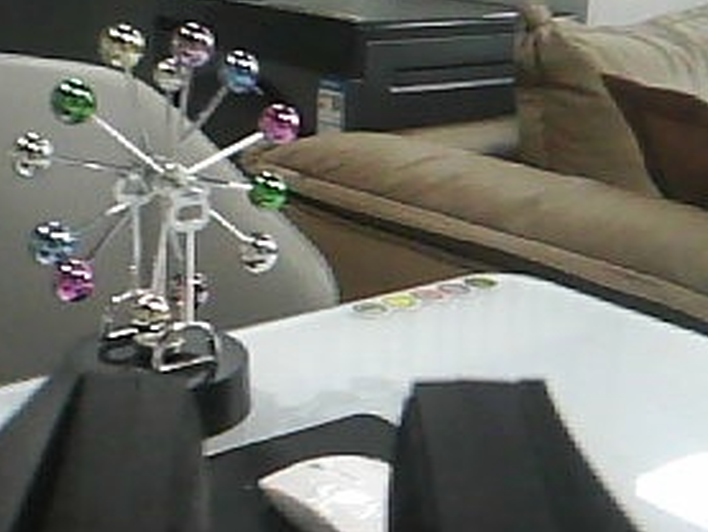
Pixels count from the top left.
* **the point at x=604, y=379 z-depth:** 79.1cm
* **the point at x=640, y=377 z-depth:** 79.9cm
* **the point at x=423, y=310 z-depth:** 89.0cm
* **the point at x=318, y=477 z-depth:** 59.0cm
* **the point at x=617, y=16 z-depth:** 228.5cm
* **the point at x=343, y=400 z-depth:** 73.6cm
